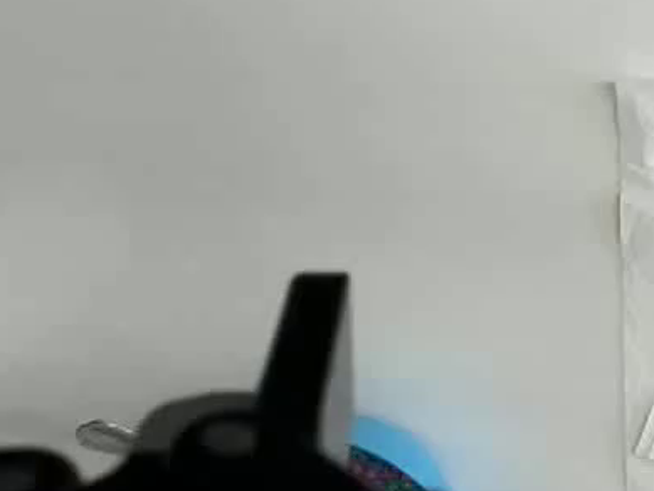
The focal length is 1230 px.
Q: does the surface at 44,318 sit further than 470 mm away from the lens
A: Yep.
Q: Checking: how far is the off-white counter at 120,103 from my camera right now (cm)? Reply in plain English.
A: The distance between the lens and the off-white counter at 120,103 is 68.6 cm.
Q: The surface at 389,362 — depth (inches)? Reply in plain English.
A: The surface at 389,362 lies at roughly 27.5 in from the camera.
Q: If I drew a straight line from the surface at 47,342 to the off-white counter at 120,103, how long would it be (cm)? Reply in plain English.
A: As the crow flies, the surface at 47,342 to the off-white counter at 120,103 is 17.3 cm.
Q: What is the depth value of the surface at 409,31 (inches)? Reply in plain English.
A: The surface at 409,31 sits 24.2 in from the camera.
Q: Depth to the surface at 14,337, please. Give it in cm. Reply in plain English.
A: The distance between the lens and the surface at 14,337 is 78.2 cm.
